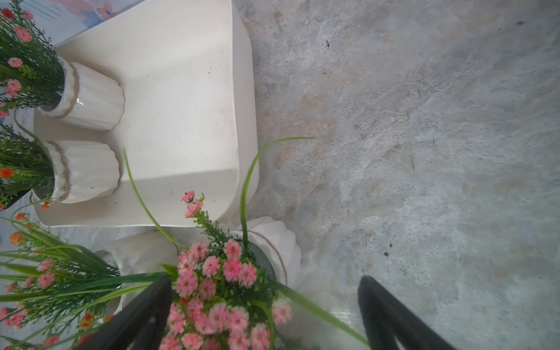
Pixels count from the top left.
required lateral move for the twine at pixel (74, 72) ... left
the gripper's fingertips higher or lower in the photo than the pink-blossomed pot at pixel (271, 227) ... lower
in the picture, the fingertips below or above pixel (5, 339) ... above
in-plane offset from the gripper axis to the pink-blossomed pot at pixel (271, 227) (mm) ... right by 2 and down by 51
